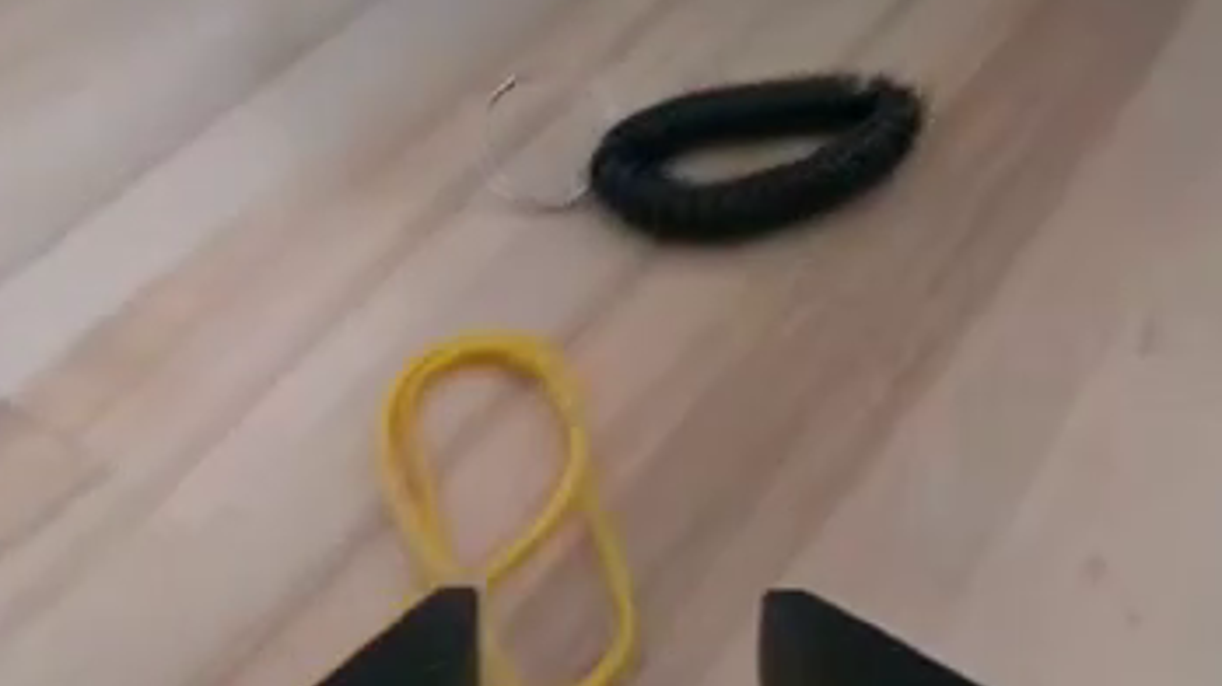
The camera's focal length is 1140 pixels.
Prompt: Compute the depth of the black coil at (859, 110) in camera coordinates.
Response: 205 millimeters

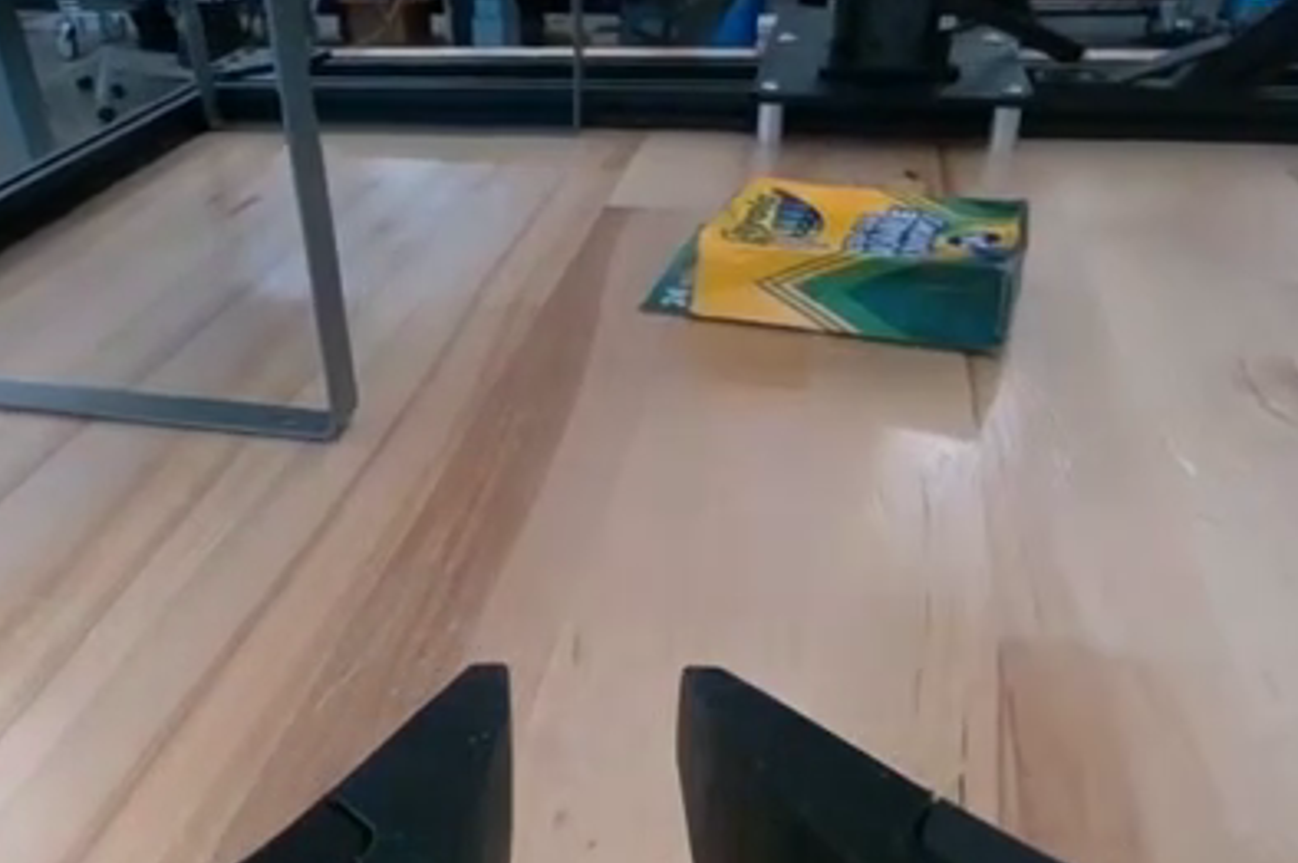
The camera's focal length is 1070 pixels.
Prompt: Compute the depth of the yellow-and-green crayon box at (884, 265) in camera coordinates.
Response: 331 millimeters

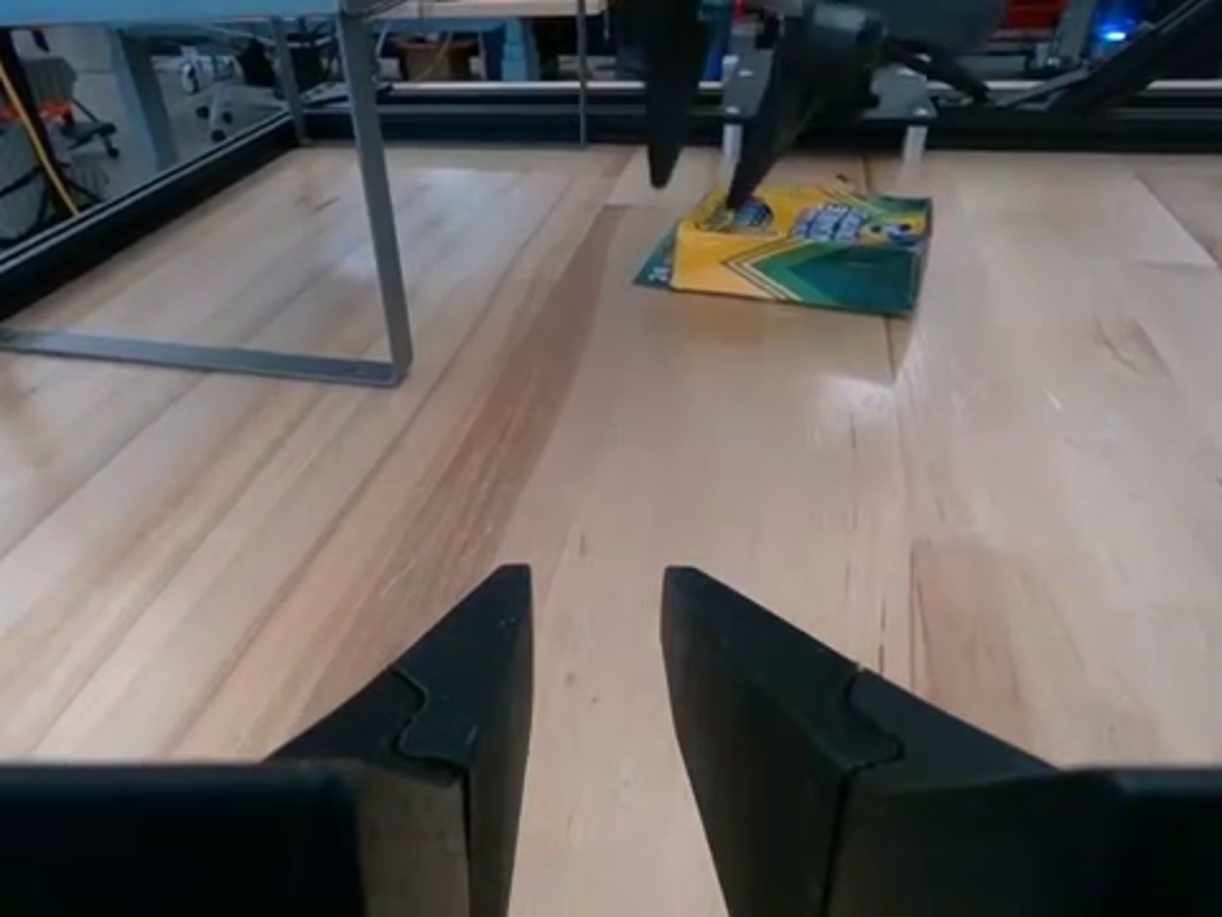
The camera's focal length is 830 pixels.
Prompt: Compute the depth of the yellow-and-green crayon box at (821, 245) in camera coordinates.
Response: 335 millimeters

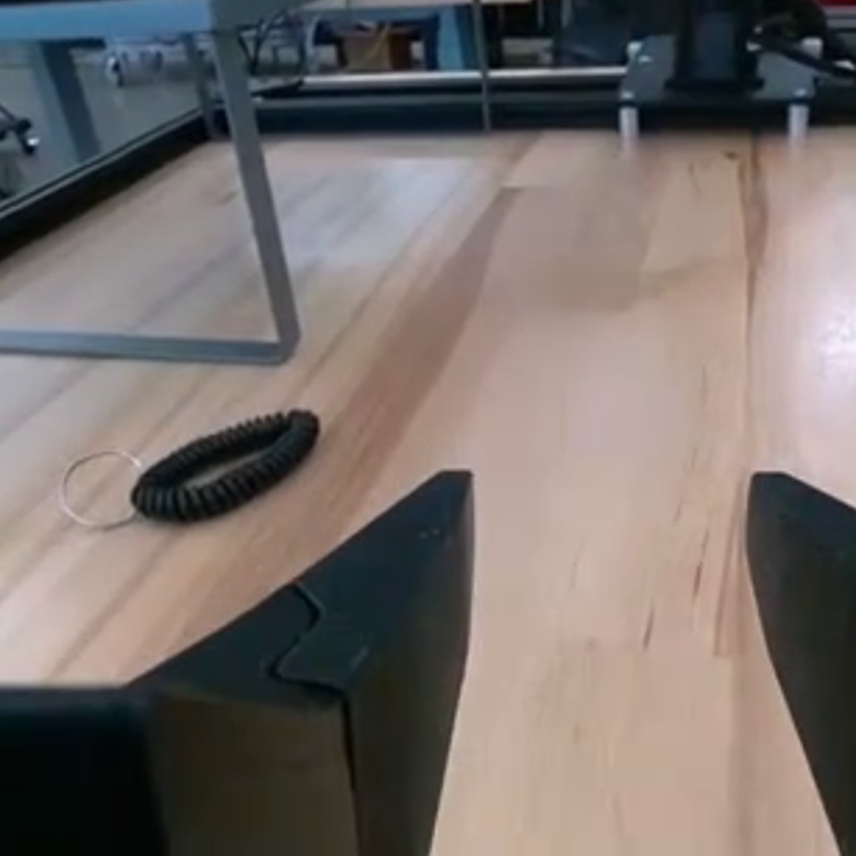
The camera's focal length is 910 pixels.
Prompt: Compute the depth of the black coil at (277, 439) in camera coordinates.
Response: 301 millimeters

